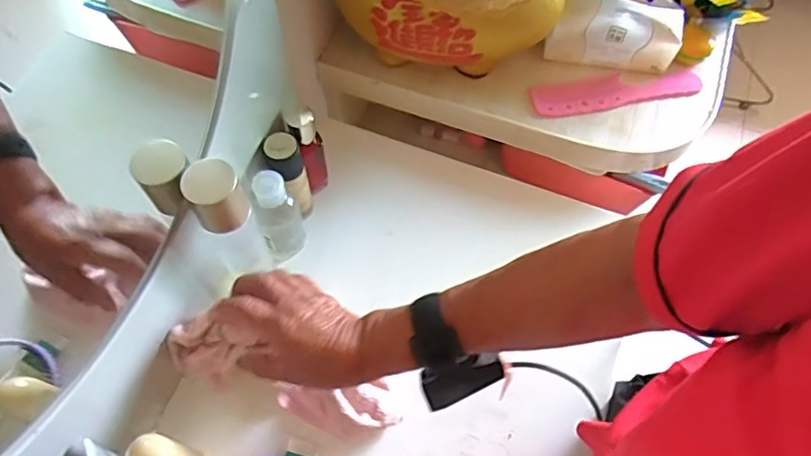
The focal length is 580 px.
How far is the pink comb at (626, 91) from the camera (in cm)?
66.9
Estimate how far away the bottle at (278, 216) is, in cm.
56.7
